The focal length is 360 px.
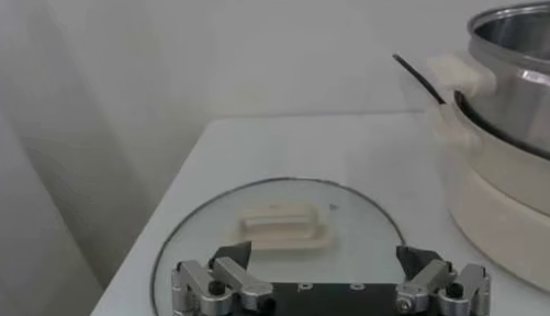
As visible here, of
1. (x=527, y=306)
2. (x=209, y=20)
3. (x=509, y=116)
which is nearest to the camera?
(x=509, y=116)

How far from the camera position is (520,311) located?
0.326 meters

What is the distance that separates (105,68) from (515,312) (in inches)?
29.01

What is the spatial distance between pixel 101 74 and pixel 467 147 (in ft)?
2.133

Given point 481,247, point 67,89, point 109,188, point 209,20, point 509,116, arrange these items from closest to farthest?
1. point 509,116
2. point 481,247
3. point 209,20
4. point 67,89
5. point 109,188

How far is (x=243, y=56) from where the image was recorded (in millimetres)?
663

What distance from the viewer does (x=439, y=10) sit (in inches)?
22.77

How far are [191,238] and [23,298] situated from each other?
1.289ft

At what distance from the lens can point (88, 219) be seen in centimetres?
92.0

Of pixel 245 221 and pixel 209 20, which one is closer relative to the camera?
pixel 245 221

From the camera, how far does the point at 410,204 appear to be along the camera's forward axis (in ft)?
1.540

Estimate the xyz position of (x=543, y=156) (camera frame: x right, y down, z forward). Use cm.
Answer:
(22.6, -0.1, 28.2)

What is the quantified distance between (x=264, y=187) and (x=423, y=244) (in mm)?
224

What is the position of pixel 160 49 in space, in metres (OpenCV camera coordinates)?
(-0.204, -0.195, 0.673)

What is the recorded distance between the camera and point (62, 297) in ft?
2.323

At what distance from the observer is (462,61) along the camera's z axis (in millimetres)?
341

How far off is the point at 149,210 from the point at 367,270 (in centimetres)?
63.2

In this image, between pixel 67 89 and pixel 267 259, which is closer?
pixel 267 259

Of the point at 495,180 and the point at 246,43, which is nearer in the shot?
the point at 495,180

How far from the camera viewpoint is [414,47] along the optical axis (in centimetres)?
61.6

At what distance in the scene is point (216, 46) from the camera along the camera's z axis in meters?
0.659

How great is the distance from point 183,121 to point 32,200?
29.2 centimetres

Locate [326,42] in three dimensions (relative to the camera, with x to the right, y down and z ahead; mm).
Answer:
(92, -203, 631)
